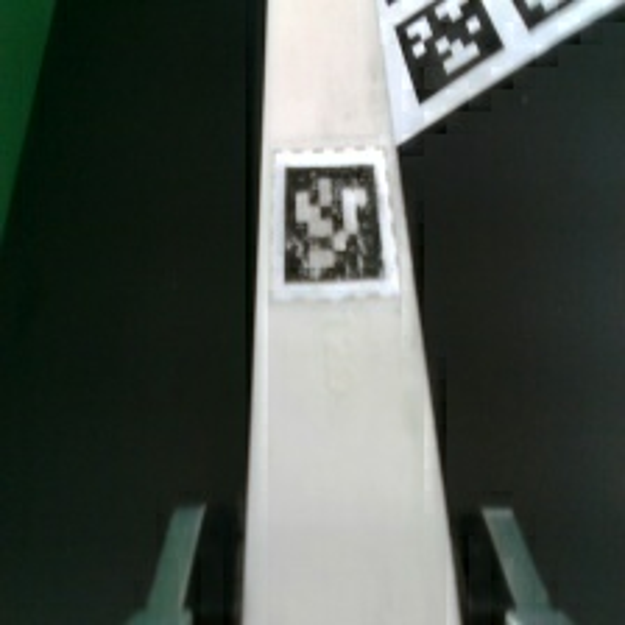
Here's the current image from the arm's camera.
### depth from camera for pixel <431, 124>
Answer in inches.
Roughly 9 inches from the viewpoint.

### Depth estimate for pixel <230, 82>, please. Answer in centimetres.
About 31 centimetres.

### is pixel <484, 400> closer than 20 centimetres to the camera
yep

